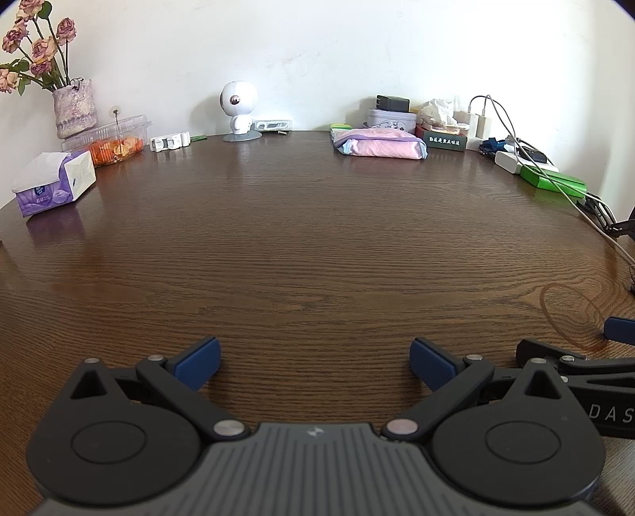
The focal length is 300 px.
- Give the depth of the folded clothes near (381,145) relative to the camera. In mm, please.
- ~452 mm
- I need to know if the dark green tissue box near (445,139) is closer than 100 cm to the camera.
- yes
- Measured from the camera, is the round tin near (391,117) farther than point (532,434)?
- yes
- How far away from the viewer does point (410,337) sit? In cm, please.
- ~16.6 cm
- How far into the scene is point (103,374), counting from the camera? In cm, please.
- ~7.1 cm
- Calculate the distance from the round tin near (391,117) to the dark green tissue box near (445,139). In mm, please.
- ~122 mm
